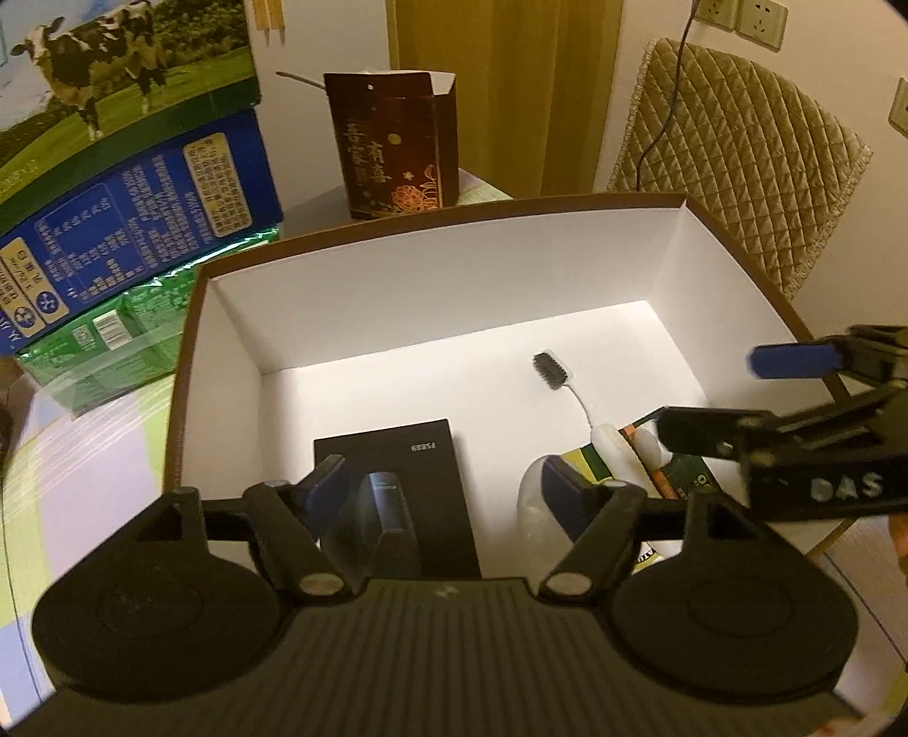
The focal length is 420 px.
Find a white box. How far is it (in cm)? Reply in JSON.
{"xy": [411, 318], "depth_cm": 30.6}
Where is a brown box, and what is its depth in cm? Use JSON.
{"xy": [395, 121], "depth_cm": 32.2}
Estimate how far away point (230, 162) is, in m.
0.22
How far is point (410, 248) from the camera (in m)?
0.25
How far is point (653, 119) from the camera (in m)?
0.60
